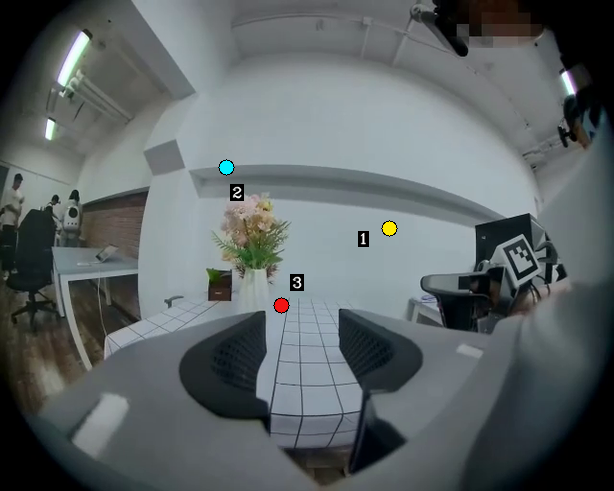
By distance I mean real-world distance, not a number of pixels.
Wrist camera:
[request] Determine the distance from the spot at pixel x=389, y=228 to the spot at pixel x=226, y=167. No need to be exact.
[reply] Around 1077 mm.
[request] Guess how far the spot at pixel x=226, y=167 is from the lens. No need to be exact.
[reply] 747 mm, roughly.
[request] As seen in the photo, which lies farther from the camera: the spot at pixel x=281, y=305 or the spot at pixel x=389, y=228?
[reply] It's the spot at pixel x=389, y=228.
